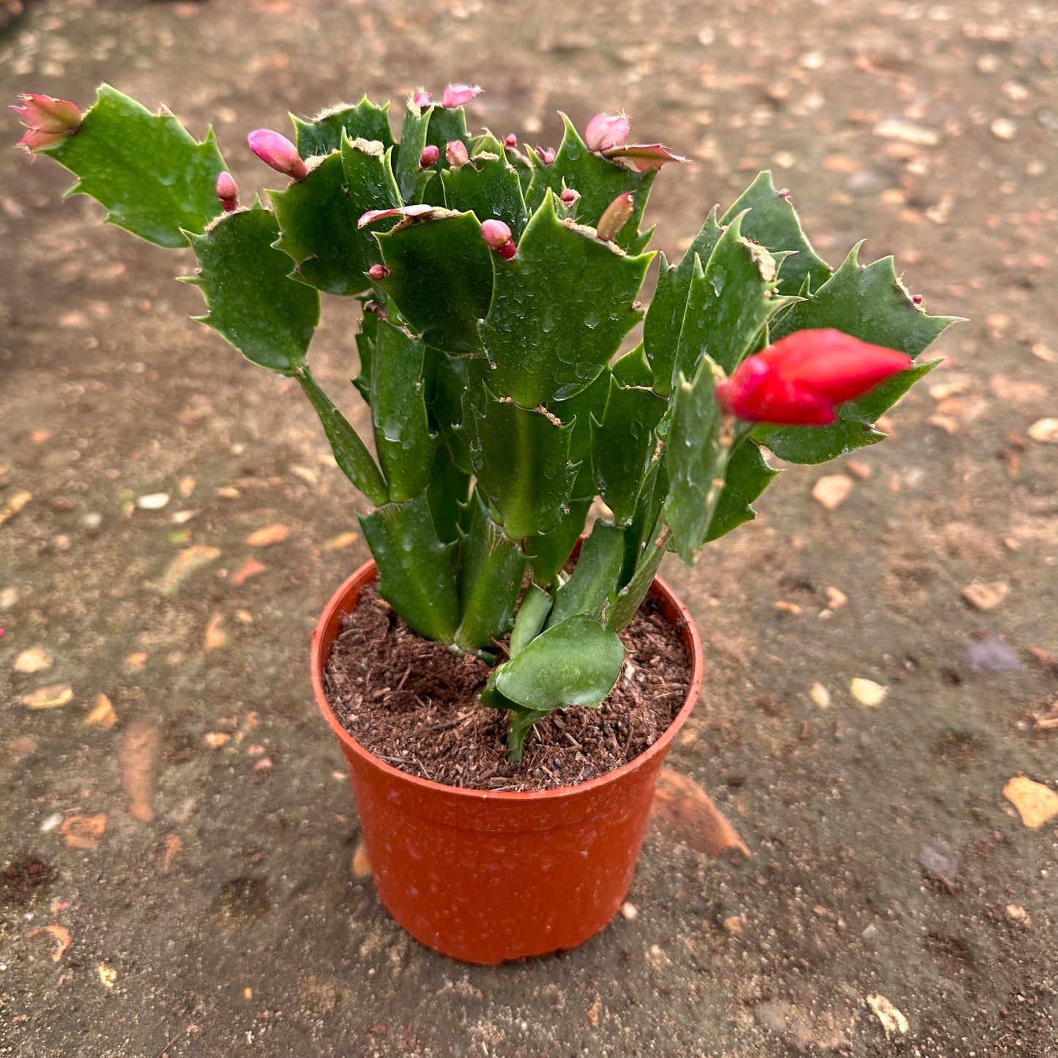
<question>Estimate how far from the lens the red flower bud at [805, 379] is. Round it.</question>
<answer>about 28 cm</answer>
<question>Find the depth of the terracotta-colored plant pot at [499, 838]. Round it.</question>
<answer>about 42 cm</answer>
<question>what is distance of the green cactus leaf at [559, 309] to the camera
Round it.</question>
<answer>about 35 cm</answer>
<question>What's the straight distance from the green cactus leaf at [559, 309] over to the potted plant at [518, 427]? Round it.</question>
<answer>about 4 cm</answer>
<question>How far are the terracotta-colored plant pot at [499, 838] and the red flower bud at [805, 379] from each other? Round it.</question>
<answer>about 19 cm</answer>
